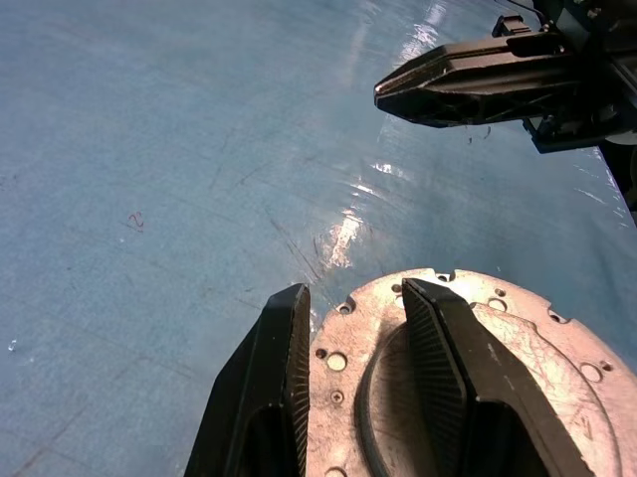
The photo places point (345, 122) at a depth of 253 millimetres.
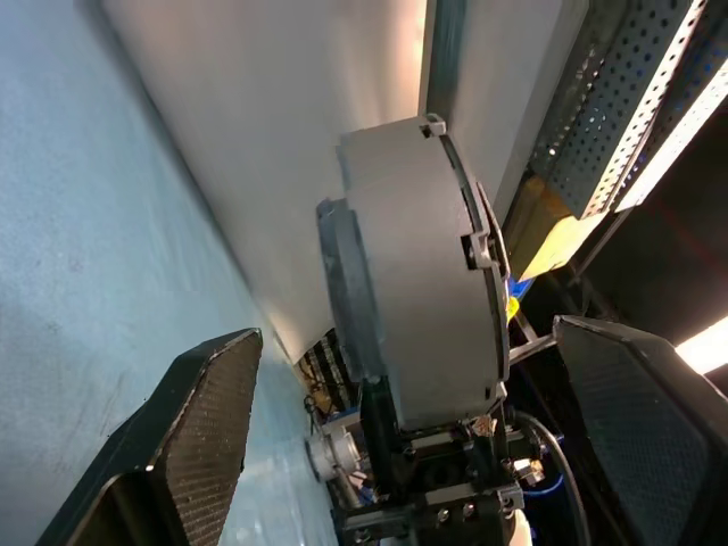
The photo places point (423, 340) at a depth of 97 millimetres.
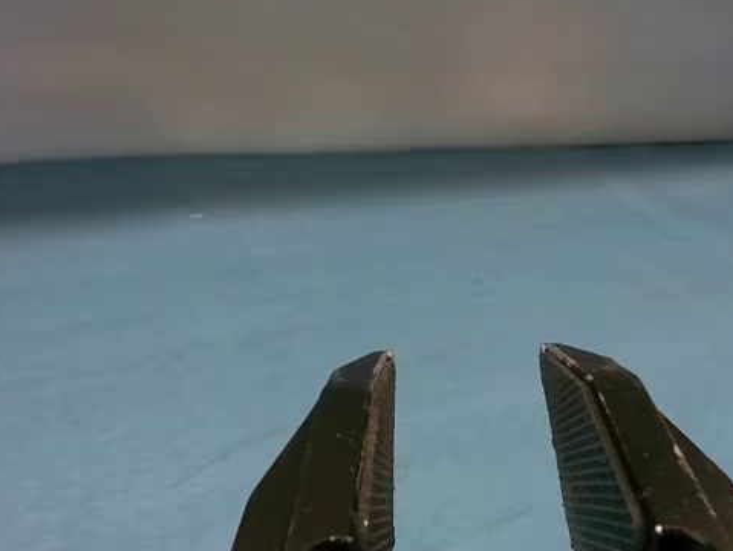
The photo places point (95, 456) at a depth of 206 millimetres.
